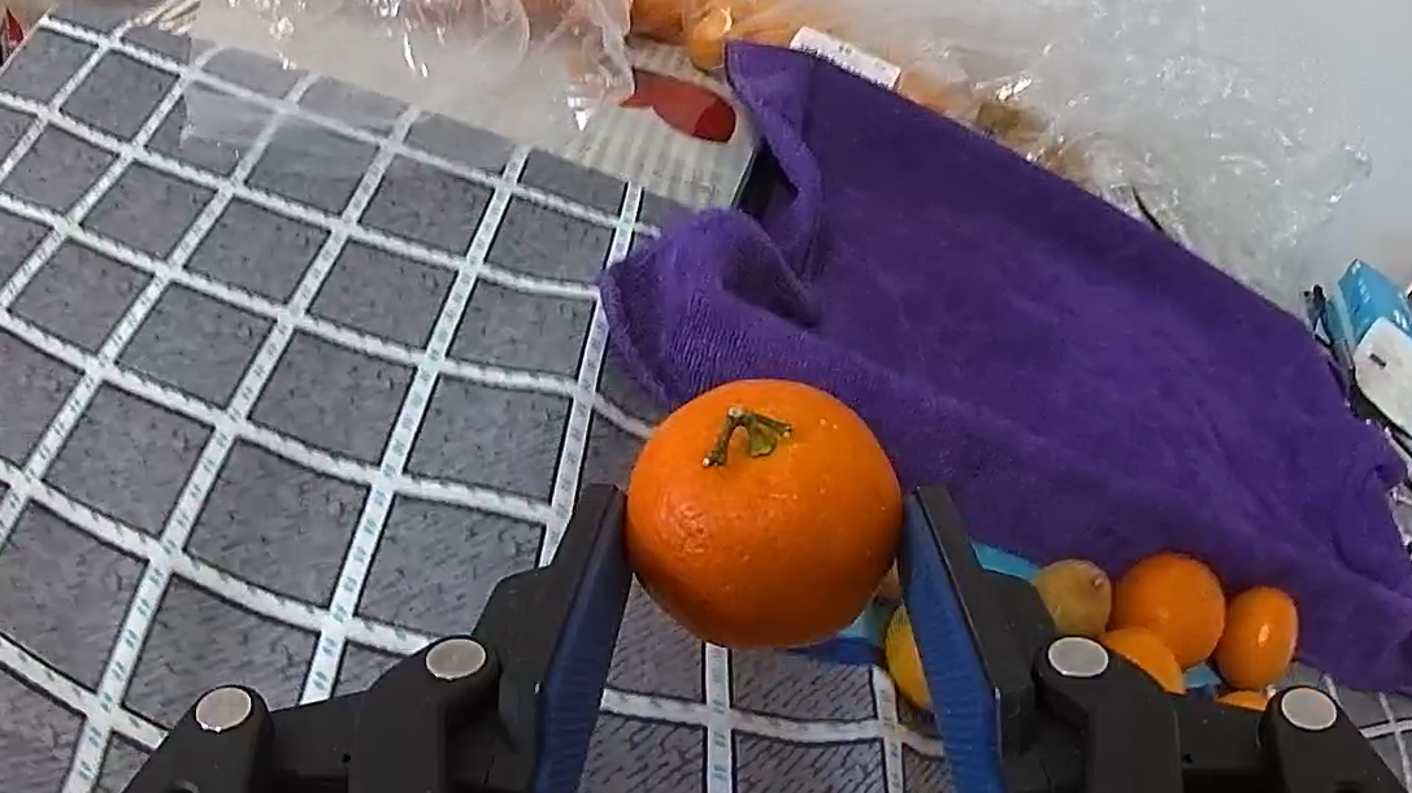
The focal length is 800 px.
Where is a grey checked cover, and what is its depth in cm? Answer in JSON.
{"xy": [130, 418], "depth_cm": 14.5}
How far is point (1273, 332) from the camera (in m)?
0.381
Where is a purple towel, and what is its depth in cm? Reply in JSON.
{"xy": [1104, 400], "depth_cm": 30.3}
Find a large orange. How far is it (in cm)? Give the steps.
Location: (765, 493)
Edge pixels: (628, 513), (900, 513)
Span in the image = 900 - 628 = 272 px
Actual span ≈ 3.7 cm
Distance from the camera = focal length * actual span / span in the image = 800 * 3.7 / 272 = 10.9 cm
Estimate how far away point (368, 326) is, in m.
0.197
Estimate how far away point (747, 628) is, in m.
0.100
